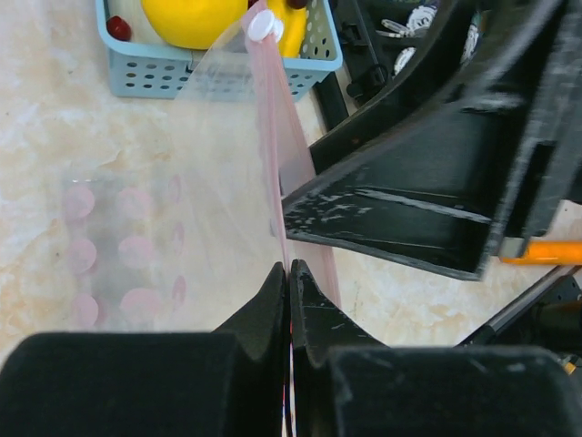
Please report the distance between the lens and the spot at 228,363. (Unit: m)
0.03 metres.
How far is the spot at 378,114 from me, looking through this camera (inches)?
7 inches.
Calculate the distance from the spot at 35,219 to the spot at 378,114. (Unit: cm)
28 centimetres.
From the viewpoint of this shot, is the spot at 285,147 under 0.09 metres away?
No.
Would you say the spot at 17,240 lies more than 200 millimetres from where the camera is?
Yes.
